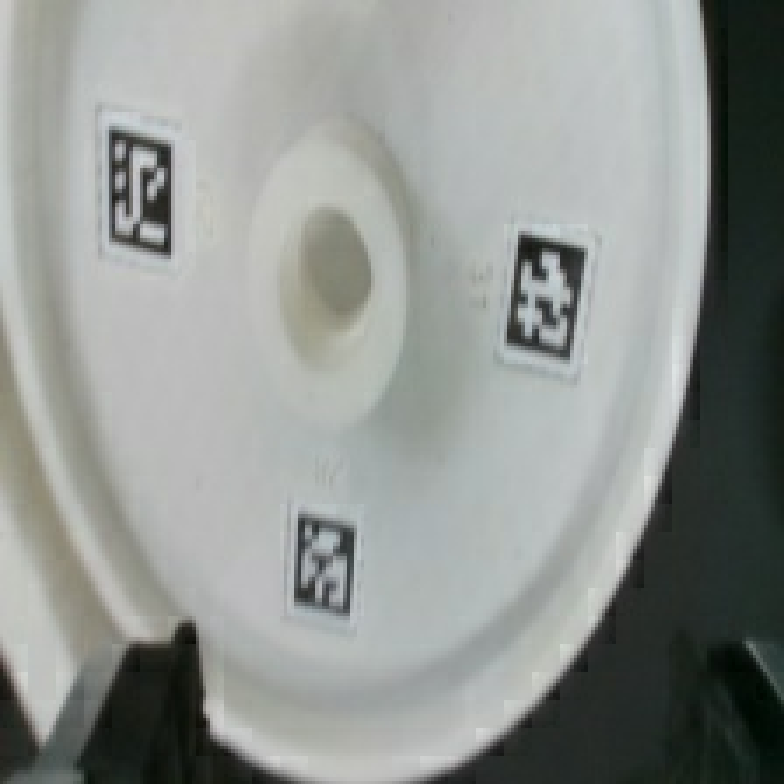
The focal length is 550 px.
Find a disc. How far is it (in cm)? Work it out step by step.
Location: (348, 341)
Endpoints: (22, 392), (680, 392)
Size in the image = 680 − 22 = 658 px
Actual size ≈ 20.4 cm
Distance = focal length × actual size ÷ size in the image = 550 × 20.4 ÷ 658 = 17.1 cm
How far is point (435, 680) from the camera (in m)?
0.196
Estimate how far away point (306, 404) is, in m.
0.167
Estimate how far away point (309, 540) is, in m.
0.191
